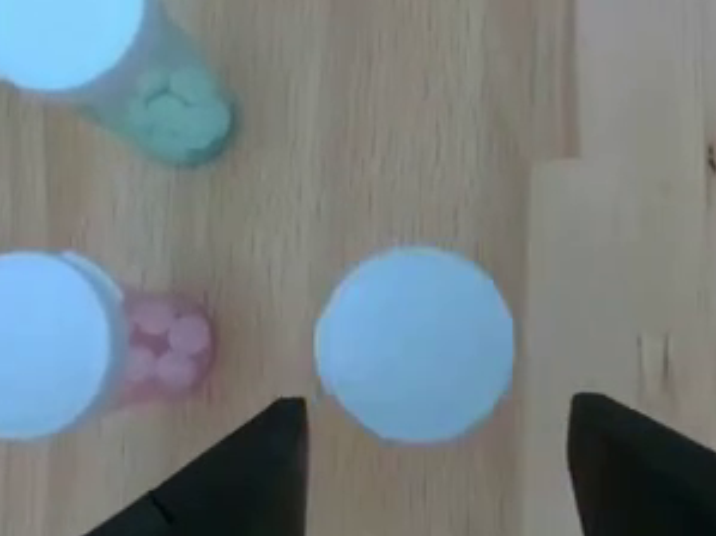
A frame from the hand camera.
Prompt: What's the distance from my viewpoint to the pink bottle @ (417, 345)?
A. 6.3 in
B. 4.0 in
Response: B.

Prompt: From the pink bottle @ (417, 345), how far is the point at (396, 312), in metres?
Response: 0.005 m

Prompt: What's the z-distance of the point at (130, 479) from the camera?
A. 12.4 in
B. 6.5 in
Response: B.

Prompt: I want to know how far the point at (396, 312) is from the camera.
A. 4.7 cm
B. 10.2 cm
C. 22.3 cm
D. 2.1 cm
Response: B.

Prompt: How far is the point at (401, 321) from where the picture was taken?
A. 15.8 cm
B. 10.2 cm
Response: B.

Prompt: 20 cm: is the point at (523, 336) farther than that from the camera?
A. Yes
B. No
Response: A.

